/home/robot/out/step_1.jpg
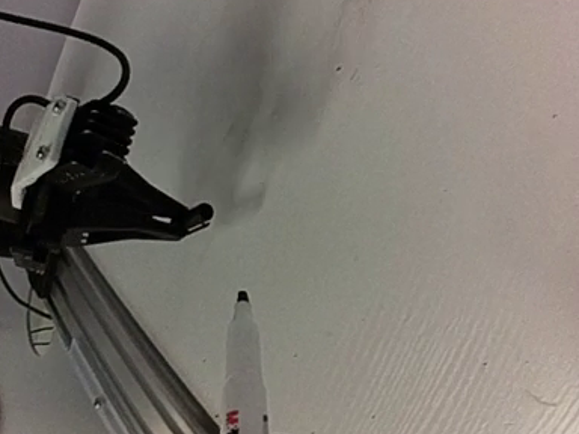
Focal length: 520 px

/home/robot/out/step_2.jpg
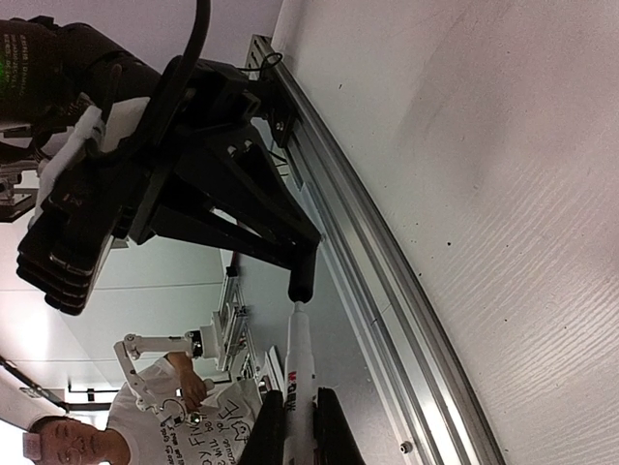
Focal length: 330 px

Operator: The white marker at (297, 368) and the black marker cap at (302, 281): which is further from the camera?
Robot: The black marker cap
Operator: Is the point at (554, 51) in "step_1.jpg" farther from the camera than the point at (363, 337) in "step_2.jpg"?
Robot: No
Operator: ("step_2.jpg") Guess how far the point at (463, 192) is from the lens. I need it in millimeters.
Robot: 215 millimeters
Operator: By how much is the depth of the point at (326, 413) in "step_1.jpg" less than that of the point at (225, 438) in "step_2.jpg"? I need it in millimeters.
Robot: 608 millimeters
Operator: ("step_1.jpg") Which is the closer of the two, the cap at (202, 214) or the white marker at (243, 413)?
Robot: The white marker
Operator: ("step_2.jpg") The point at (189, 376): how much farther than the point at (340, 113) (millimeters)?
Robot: 554 millimeters
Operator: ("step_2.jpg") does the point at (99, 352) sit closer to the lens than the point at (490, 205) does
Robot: No
